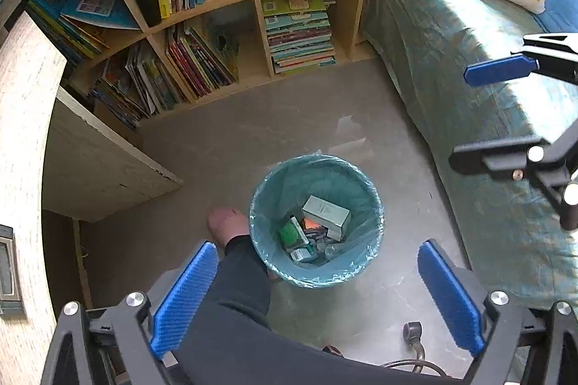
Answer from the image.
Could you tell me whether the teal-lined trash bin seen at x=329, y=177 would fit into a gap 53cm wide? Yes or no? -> yes
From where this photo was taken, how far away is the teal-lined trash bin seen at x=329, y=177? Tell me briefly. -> The depth of the teal-lined trash bin seen at x=329, y=177 is 55.8cm.
